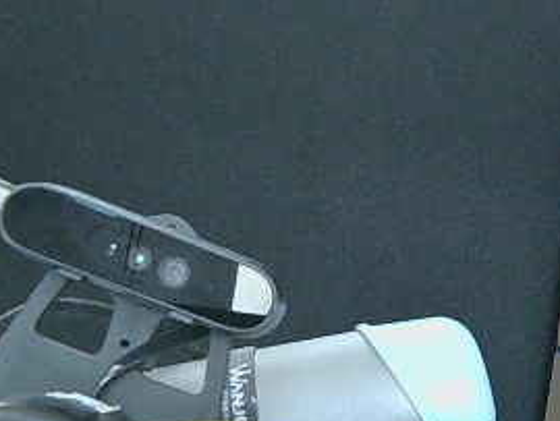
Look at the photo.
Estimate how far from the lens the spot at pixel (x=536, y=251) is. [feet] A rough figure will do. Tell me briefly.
5 ft from the camera.

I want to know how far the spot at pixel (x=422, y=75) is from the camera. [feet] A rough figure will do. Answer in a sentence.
The camera is 5 ft from the spot at pixel (x=422, y=75).

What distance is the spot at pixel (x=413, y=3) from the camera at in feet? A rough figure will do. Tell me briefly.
Looks like 5 ft.

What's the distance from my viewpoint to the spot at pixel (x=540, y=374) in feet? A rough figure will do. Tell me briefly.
Depth: 5 ft.

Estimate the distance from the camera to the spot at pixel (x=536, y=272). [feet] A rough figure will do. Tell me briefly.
Roughly 5 ft.

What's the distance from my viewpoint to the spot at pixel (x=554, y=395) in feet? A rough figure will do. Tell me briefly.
4 ft or so.

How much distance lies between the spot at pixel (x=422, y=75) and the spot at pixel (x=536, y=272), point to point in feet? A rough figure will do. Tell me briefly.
Straight line: 1 ft.

